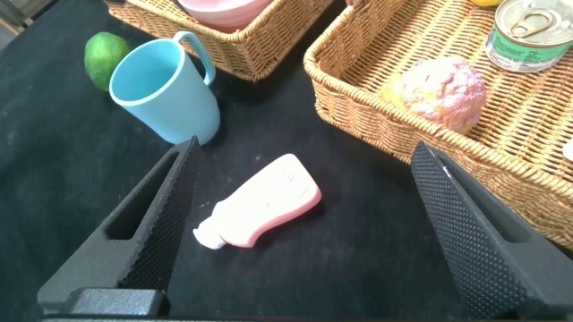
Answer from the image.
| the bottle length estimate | 4.5 inches. |
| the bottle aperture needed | 1.9 inches. |
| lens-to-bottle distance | 9.9 inches. |
